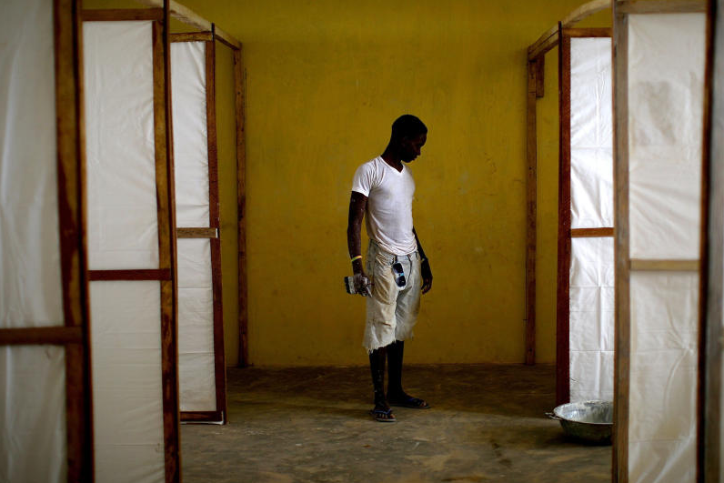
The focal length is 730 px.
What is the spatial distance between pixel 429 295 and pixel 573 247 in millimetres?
1613

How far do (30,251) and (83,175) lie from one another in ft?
0.90

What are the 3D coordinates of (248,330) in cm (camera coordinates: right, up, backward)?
(-85, -67, -551)

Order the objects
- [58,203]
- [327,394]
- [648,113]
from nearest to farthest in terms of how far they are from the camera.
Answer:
[58,203], [648,113], [327,394]

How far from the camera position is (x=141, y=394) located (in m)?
2.93

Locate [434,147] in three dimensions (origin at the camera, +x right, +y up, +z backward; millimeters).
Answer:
(536, 694, -5361)

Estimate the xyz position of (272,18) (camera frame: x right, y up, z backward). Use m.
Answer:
(-0.66, 1.64, -5.37)

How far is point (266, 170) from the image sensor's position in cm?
543

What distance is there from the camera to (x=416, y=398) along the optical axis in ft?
14.6

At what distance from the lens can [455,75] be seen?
17.5 feet

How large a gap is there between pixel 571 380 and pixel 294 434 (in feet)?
5.14

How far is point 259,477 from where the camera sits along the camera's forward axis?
3353 millimetres

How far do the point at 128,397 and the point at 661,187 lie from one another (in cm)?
229

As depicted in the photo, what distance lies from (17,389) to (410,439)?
2152 mm

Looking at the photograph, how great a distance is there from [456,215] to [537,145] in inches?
31.7

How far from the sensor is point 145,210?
3.04 m

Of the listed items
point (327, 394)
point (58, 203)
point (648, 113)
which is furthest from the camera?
point (327, 394)

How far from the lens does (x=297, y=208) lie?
17.9 ft

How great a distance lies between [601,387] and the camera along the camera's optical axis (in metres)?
4.07

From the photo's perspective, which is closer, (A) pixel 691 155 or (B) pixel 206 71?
(A) pixel 691 155

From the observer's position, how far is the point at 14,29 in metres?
2.13

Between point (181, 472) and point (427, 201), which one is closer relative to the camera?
point (181, 472)

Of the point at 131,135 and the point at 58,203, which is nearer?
the point at 58,203
